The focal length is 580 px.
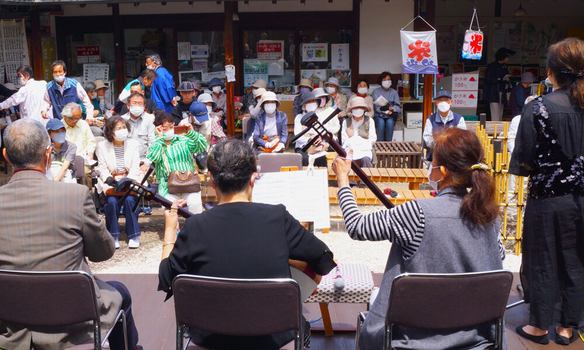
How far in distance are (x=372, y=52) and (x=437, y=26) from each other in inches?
89.2

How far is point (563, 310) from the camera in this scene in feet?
11.0

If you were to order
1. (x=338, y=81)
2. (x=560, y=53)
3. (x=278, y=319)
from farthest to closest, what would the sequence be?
(x=338, y=81)
(x=560, y=53)
(x=278, y=319)

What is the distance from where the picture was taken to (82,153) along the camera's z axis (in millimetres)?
7023

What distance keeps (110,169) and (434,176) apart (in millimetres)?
4465

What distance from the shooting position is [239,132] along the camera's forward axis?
10.8 metres

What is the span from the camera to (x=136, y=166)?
629 cm

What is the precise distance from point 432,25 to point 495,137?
4320 millimetres

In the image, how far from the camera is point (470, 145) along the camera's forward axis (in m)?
2.42

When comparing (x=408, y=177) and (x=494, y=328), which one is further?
(x=408, y=177)

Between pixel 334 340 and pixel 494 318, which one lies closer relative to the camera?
pixel 494 318

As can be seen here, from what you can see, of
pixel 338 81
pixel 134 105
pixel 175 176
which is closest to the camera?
pixel 175 176

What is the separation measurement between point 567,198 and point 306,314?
175cm

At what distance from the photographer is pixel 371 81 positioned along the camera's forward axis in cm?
1098

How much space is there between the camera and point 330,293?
320cm

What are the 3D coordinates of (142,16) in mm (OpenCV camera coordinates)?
(-2861, -3039, 11172)

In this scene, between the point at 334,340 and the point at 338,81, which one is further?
the point at 338,81

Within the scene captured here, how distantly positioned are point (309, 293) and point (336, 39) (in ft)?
29.4

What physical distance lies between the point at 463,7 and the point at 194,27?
5547mm

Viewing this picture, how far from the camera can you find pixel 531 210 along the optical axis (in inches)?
132

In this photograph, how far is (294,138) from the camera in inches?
111

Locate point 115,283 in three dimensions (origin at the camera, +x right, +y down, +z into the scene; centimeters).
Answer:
(-91, 56, 301)

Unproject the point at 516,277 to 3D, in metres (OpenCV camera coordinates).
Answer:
(1.69, 0.78, 4.40)
